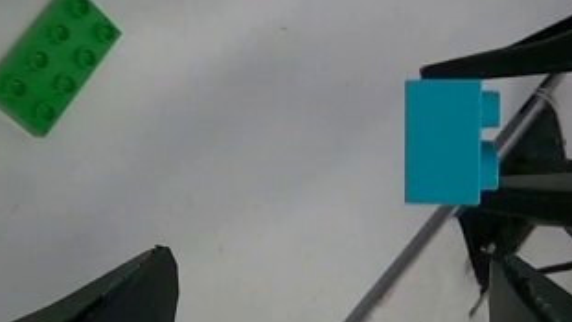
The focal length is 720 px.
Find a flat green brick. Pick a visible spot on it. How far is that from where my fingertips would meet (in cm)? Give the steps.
Where the fingertips would meet: at (329, 265), depth ≈ 14.9 cm
Flat green brick: at (50, 59), depth ≈ 31.4 cm
Ahead = object depth - fingertip depth = 31.4 - 14.9 = 16.5 cm
Right of the fingertips ≈ -12.9 cm
Down from the fingertips ≈ -7.0 cm
Total distance = sqrt(ahead^2 + right^2 + down^2) = sqrt(16.5^2 + (-12.9)^2 + (-7.0)^2) = 22.1 cm
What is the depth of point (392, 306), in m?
0.53
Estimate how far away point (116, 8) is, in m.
0.35
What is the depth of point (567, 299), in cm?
11.5
